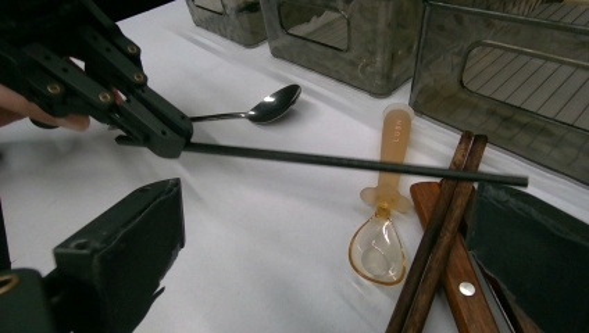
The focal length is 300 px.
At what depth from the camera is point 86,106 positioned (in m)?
0.164

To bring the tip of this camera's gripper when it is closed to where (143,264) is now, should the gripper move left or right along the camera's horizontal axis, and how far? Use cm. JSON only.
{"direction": "left", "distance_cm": 4.3}

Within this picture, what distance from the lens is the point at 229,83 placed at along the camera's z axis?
298 mm

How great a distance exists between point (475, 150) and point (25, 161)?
34.9 centimetres

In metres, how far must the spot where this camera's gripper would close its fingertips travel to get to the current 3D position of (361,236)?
0.062

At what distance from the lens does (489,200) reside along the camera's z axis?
0.246 feet

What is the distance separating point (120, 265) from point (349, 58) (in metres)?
0.223

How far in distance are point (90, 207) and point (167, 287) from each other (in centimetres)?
9.8

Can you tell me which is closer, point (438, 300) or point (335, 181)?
point (438, 300)

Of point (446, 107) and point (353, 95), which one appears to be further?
point (353, 95)

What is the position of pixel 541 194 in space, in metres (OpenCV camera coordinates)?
(0.134, 0.015, 0.162)

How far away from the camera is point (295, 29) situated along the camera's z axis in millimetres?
274

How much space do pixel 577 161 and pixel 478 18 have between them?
3.55 inches

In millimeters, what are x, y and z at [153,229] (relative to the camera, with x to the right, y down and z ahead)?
(-33, 15, 70)

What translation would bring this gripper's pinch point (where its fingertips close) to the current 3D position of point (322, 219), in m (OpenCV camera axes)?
(0.007, 0.024, 0.059)

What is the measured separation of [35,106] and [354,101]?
212 mm

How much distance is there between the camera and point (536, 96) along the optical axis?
0.693 feet

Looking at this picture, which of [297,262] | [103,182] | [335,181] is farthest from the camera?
[103,182]

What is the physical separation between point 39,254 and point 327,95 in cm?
23.1

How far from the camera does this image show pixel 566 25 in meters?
0.131

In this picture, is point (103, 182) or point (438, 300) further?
point (103, 182)

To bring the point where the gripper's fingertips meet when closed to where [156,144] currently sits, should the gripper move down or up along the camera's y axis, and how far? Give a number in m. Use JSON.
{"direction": "up", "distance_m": 0.019}

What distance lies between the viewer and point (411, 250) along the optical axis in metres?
0.151

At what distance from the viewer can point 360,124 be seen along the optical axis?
0.224 meters

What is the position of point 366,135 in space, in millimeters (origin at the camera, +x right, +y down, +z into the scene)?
(51, -22, 214)

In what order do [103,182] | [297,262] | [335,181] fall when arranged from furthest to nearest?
[103,182] > [335,181] > [297,262]

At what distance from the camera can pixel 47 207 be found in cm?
21.7
